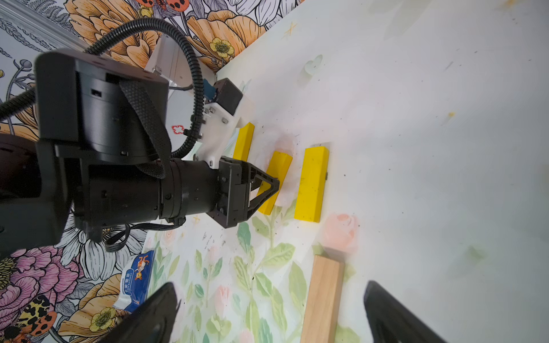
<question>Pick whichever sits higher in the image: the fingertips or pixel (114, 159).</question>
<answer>pixel (114, 159)</answer>
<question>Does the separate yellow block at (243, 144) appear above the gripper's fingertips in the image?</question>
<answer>yes</answer>
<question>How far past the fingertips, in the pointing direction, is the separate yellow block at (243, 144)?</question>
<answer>about 30.1 cm</answer>
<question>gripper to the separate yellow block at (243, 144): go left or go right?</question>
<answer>left</answer>
